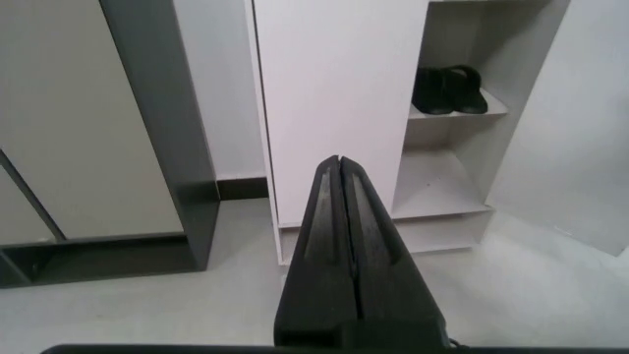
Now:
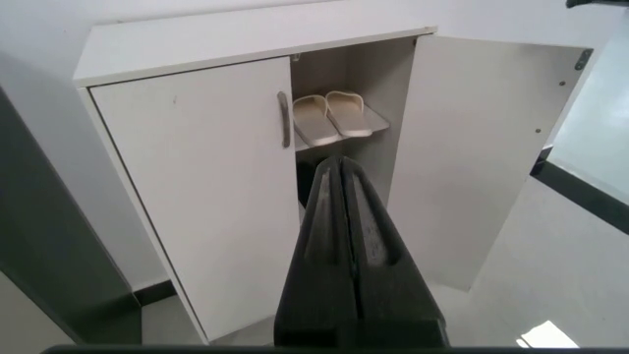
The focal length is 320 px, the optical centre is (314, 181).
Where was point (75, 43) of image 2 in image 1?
out of view
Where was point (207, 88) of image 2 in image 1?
out of view
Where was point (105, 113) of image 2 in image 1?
out of view
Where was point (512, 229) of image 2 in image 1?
out of view
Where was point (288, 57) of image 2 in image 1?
out of view
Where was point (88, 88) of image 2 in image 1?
out of view
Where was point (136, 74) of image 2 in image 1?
out of view
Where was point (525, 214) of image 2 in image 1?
out of view
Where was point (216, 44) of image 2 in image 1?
out of view
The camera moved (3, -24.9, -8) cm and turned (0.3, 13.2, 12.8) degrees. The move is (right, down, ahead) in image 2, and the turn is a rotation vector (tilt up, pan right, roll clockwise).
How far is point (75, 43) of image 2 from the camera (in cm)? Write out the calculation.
Match in image 1: out of view, so can't triangulate
Depth by eye: about 55.9 cm
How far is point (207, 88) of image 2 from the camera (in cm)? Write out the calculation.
Match in image 1: out of view, so can't triangulate
Depth by eye: about 42.8 cm
